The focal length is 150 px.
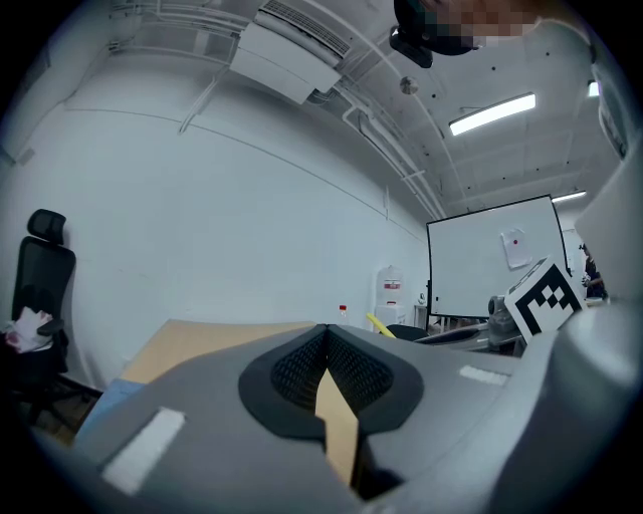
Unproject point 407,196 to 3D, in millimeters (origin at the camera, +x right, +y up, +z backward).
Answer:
(1752, 1213, -2824)

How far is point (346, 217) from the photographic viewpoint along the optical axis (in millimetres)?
1563

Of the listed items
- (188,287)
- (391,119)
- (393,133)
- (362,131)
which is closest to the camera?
(188,287)

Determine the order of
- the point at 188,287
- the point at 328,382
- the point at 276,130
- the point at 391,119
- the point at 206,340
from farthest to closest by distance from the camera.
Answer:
the point at 391,119 → the point at 276,130 → the point at 188,287 → the point at 206,340 → the point at 328,382

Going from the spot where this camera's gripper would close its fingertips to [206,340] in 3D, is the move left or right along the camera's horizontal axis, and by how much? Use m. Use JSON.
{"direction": "left", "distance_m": 0.519}

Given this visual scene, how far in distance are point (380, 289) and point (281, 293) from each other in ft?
3.880

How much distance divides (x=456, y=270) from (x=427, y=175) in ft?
8.468

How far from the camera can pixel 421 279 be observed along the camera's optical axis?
2821 mm

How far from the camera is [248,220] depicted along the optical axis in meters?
0.960

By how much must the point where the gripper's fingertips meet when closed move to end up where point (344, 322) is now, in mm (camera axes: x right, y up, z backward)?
(83, -252, -523)

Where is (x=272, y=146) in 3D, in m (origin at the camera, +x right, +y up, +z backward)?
(-0.439, 0.936, -1.111)

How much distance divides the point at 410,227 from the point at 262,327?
9.630 feet

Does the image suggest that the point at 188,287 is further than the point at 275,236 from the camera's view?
No

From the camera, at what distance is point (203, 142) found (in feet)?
2.506

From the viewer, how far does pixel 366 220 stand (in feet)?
5.861

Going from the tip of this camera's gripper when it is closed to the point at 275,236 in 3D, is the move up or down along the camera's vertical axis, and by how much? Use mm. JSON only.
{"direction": "up", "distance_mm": 183}

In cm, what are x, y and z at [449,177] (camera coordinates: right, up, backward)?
(295.9, 181.2, -272.3)

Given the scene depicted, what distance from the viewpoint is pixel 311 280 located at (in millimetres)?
1226

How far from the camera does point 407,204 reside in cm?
275.7

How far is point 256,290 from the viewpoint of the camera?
94.9cm

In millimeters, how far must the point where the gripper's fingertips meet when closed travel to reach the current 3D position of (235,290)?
961

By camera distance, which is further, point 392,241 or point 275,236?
point 392,241

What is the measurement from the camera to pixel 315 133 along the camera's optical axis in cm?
144.0

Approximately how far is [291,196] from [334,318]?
1141 millimetres

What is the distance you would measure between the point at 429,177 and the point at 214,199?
369.7 cm

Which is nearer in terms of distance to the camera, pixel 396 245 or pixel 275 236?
pixel 275 236

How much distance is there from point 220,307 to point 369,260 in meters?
1.520
